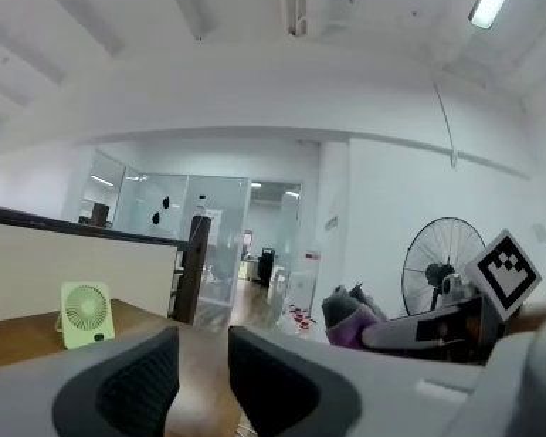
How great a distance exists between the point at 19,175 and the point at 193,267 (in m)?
4.195

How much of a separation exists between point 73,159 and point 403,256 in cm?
430.6

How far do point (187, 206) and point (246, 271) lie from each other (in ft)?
8.209

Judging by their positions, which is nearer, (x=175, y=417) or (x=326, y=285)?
(x=175, y=417)

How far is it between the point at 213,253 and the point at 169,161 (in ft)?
7.030

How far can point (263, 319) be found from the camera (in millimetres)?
3290

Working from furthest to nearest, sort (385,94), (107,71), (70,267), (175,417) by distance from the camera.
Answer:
1. (107,71)
2. (385,94)
3. (70,267)
4. (175,417)

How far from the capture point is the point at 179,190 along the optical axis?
4.037 metres

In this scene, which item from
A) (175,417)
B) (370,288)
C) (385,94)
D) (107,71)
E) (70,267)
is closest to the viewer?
(175,417)

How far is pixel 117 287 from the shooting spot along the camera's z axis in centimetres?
70.2

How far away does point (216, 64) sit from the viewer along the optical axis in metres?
2.170

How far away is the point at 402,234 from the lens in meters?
1.816

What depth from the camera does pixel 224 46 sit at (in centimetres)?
223.7

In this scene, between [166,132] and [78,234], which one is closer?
[78,234]

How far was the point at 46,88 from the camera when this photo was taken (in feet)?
7.152

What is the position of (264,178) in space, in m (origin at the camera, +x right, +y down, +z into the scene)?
(-0.143, -0.748, 3.963)

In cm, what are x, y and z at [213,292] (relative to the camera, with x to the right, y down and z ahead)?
(-106.8, 140.9, 374.8)

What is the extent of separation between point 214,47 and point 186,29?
468mm

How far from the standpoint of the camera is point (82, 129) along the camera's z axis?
6.826ft

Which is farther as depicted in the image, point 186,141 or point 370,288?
point 186,141

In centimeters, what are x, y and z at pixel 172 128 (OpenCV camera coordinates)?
(-102.5, -98.6, 200.2)

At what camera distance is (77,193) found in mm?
2443

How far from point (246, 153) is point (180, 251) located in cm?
289.4
